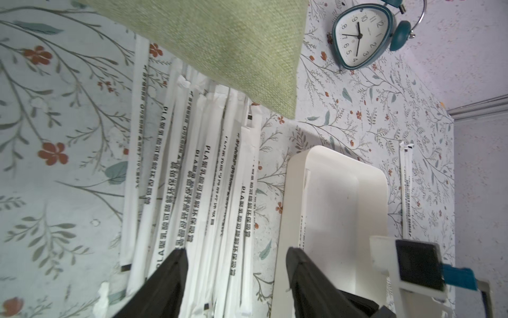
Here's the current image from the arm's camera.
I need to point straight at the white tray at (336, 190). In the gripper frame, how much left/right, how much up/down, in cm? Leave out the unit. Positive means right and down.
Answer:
[14.7, 7.9]
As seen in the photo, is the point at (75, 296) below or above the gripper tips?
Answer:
below
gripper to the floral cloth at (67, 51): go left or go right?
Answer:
left
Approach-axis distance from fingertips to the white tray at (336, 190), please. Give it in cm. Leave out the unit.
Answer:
16.2
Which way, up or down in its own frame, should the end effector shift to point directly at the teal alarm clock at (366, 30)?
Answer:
up
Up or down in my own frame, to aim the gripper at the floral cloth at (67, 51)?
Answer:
up
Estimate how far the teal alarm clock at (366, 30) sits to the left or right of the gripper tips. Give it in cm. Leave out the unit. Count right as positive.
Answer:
19.4
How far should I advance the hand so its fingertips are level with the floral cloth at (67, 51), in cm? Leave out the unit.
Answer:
11.0
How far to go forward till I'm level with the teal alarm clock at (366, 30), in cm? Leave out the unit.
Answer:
26.6
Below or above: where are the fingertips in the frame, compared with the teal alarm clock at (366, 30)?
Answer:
below
